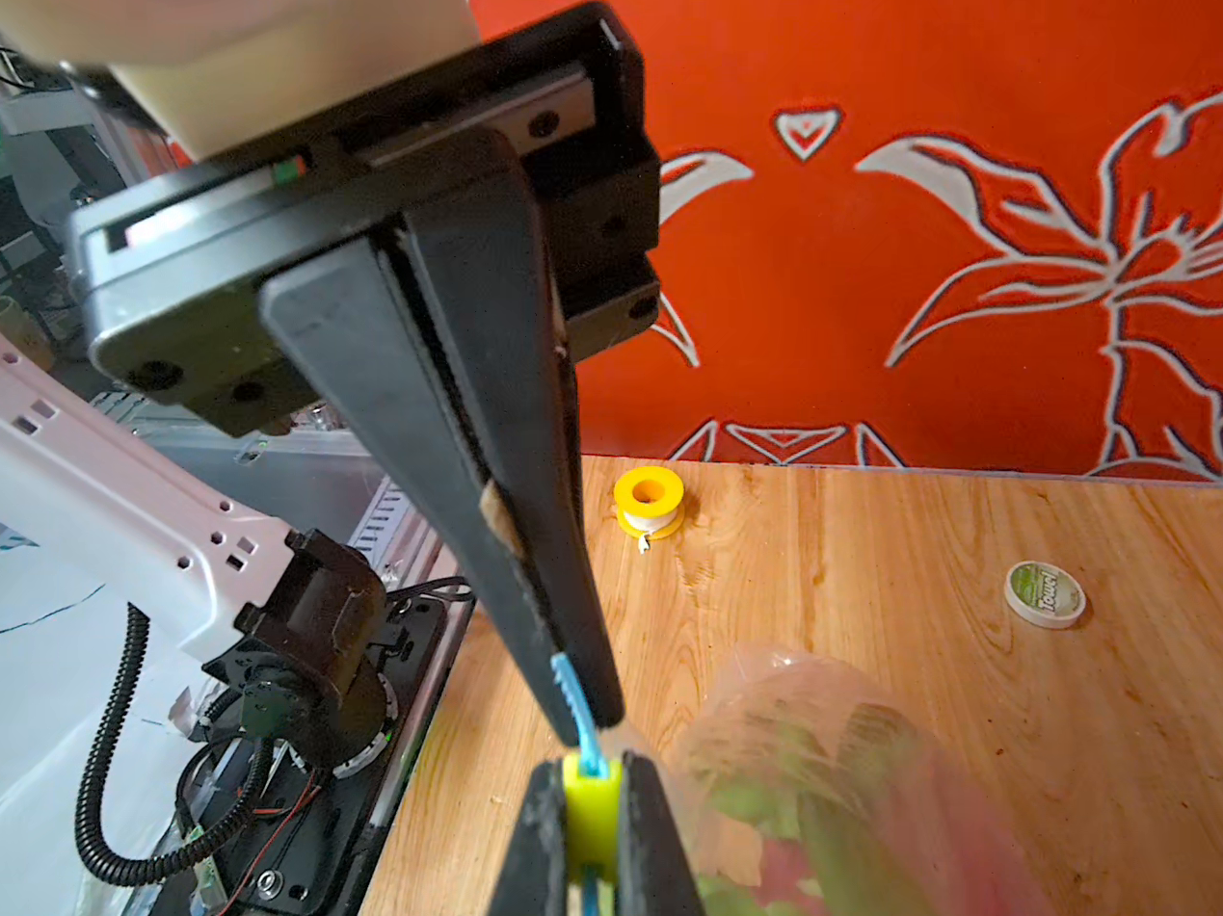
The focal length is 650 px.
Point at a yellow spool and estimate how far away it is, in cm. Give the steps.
Pixel: (649, 494)
Edges: (649, 466), (649, 540)
Apparent span = 540 - 466 = 74 px
True span ≈ 6.0 cm
Depth = focal length × true span / apparent span = 650 × 6.0 / 74 = 52.7 cm
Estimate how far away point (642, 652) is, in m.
0.46
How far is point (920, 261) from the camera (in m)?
0.50
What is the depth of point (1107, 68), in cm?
40.1
